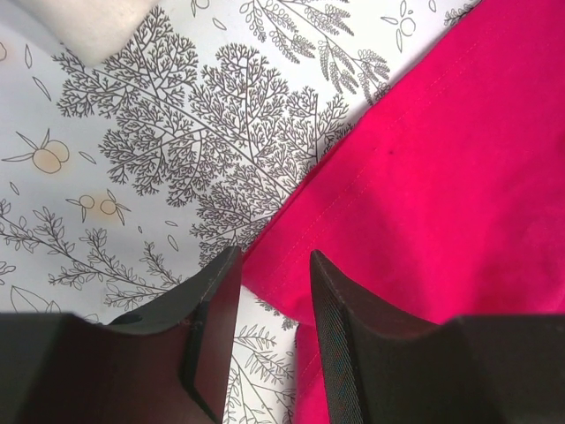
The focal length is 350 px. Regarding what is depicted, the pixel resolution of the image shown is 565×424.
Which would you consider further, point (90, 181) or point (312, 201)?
point (312, 201)

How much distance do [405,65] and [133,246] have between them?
15.9cm

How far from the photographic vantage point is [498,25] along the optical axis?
17.4 centimetres

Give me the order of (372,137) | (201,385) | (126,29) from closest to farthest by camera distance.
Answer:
1. (201,385)
2. (126,29)
3. (372,137)

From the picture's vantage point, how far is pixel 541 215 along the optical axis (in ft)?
0.643

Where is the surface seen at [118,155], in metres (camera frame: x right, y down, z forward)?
(-0.068, -0.026, 0.150)

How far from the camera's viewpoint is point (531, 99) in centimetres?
18.7

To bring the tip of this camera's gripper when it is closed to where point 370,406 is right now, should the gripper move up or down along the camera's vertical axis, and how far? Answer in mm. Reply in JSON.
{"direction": "down", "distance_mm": 17}

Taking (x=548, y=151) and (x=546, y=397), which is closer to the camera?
(x=546, y=397)

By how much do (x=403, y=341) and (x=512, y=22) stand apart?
204mm

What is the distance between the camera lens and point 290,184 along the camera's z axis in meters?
0.173

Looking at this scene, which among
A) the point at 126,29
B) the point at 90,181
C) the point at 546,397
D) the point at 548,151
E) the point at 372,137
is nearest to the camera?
the point at 546,397

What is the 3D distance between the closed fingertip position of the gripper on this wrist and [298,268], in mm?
36

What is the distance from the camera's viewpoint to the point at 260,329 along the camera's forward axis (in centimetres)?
19.1

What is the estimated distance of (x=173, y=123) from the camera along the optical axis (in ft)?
0.498

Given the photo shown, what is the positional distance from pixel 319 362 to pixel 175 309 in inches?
5.44

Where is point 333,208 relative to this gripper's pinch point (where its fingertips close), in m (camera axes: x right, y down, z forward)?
(0.031, -0.022, 0.028)

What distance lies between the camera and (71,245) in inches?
6.11

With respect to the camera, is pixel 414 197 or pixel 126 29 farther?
pixel 414 197

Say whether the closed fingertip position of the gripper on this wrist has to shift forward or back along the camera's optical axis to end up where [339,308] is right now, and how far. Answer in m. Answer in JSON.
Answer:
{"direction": "back", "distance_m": 0.065}

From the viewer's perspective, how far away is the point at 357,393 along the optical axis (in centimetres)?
6.2

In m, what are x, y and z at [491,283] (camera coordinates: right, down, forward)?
(0.126, 0.040, 0.201)

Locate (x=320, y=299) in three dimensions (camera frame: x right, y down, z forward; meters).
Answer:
(0.015, 0.028, 0.114)

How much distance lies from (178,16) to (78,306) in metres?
0.138

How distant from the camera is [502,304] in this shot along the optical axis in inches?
7.65

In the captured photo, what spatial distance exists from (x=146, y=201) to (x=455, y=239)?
17.1 centimetres

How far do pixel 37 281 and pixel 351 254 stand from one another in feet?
0.500
